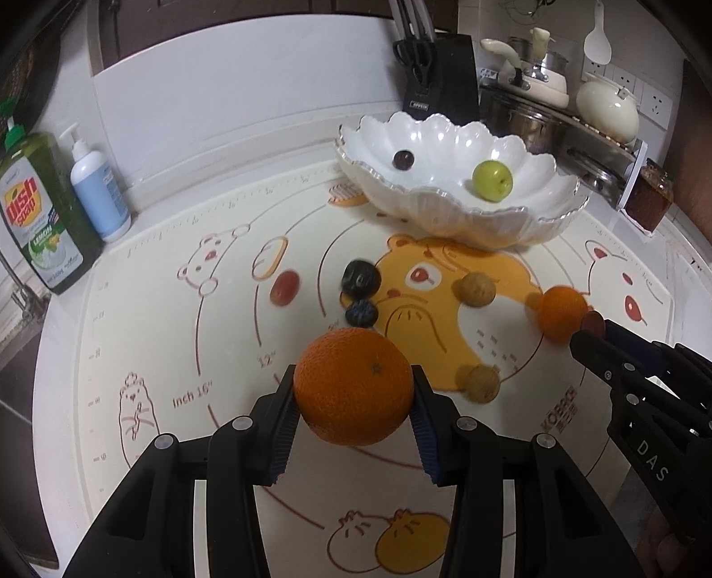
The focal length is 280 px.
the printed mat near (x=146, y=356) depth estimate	17 cm
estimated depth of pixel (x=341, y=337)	10 cm
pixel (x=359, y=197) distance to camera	30 cm
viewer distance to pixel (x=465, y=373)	16 cm
